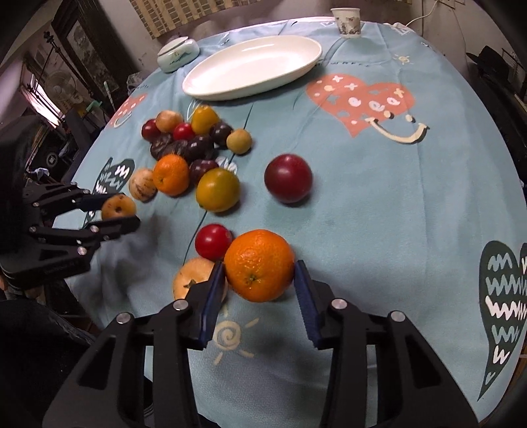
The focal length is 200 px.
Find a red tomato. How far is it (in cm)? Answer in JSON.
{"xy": [213, 241], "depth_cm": 15.3}
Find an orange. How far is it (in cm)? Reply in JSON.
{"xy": [259, 260], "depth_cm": 10.9}
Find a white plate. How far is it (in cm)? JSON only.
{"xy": [255, 66], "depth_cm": 30.1}
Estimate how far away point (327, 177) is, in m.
0.175
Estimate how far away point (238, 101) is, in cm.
25.6
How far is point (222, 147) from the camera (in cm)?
23.0
